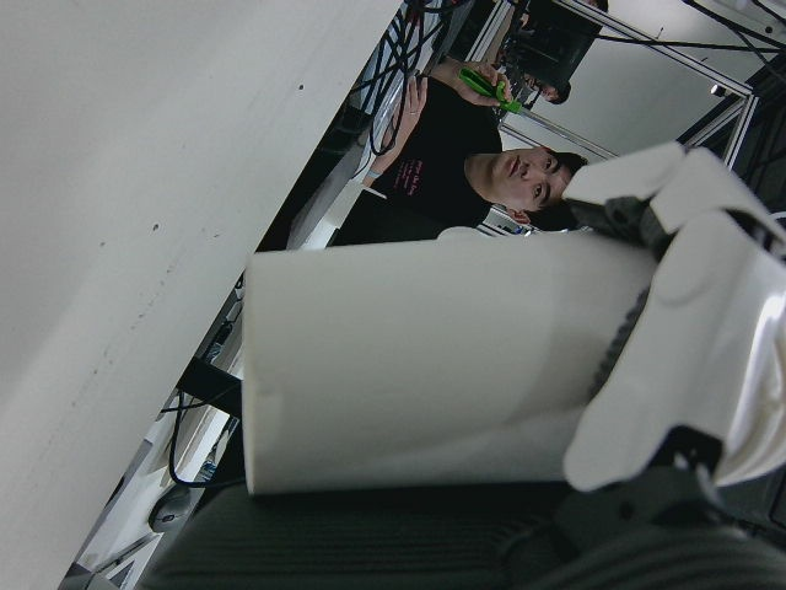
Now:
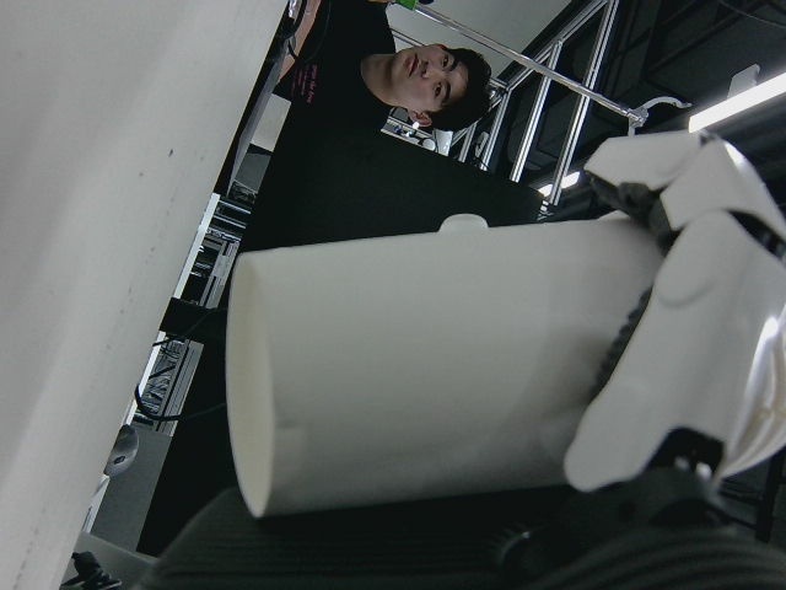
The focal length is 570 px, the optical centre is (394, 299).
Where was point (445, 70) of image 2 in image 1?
[546, 173]
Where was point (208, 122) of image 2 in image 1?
[220, 202]
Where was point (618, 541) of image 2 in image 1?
on the gripper
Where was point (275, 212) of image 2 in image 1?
hidden
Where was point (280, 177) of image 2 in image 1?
hidden
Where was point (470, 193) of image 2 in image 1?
hidden
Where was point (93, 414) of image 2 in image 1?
[62, 470]
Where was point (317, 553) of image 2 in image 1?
on the gripper
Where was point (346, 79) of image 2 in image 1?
[449, 175]
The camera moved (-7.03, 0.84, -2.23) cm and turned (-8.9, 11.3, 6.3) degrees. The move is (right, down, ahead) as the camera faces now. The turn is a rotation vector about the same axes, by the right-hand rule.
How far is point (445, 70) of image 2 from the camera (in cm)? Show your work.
Same point in image 1: (546, 173)
Lens distortion: small
Corrected for the turn = (546, 173) rotated by (8.9, -11.3, -6.3) degrees = (415, 71)
Disparity in x = 415 - 445 = -30 px
Pixels from centre = 415 - 394 = 21 px
Depth = (focal length · move right - pixels from centre · move ahead) / disparity = (570 · (-7.03) - 21 · (-2.23)) / (-30) = (-4007.1 - (-46.83)) / (-30) = -3960.27 / (-30) = 132.0 cm
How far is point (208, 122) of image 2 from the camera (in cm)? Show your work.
Same point in image 1: (220, 202)
Lens distortion: small
Corrected for the turn = (220, 202) rotated by (8.9, -11.3, -6.3) degrees = (61, 124)
Disparity in x = 61 - 208 = -147 px
Pixels from centre = 61 - 394 = -333 px
Depth = (focal length · move right - pixels from centre · move ahead) / disparity = (570 · (-7.03) - (-333) · (-2.23)) / (-147) = (-4007.1 - 742.59) / (-147) = -4749.69 / (-147) = 32.3 cm
